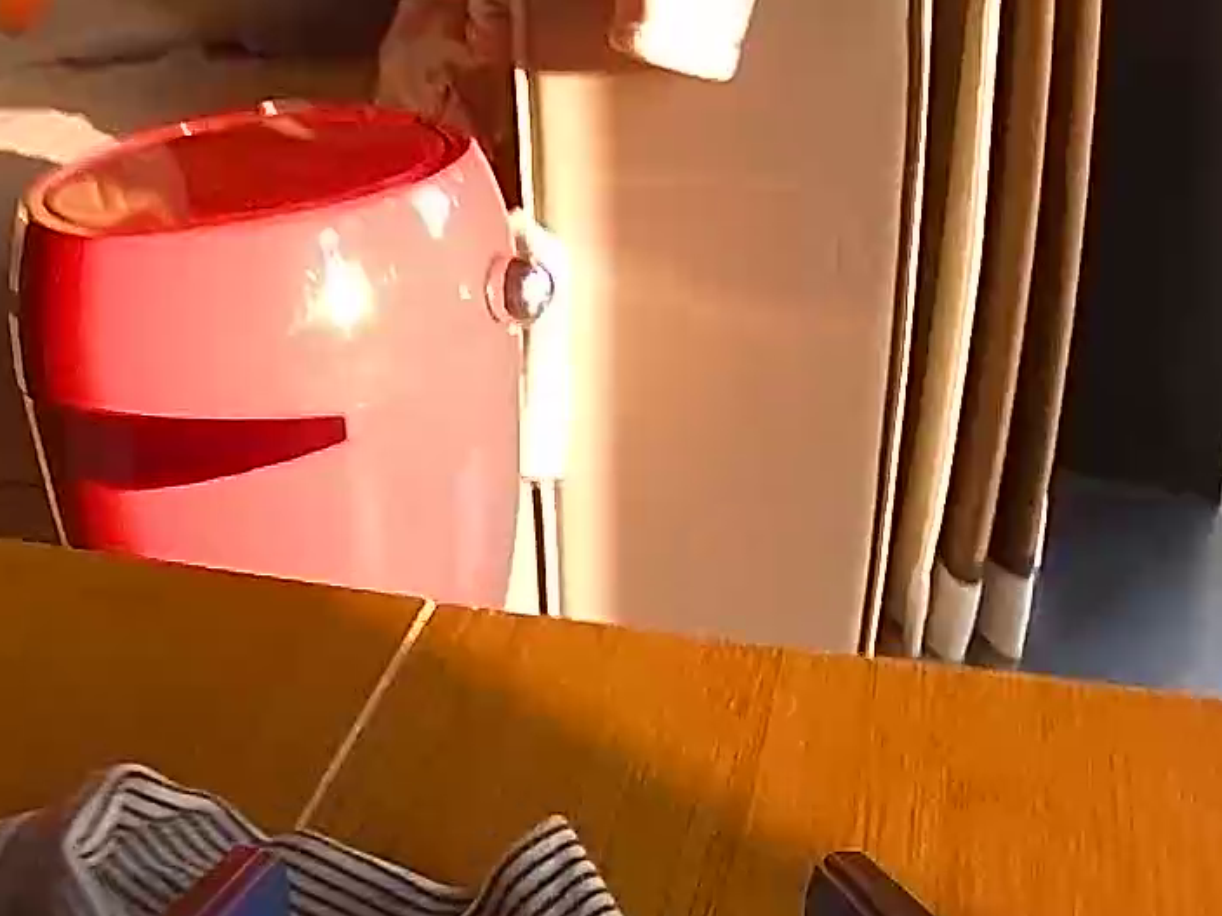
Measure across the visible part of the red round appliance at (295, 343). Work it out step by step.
Actual size ≈ 24.6 cm
Edge pixels: (16, 318), (525, 365)
Size in pixels = √((525 − 16)² + (365 − 318)²) = 511 px
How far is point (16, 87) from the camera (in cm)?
127.9
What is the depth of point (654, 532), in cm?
86.8
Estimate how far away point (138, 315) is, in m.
0.54
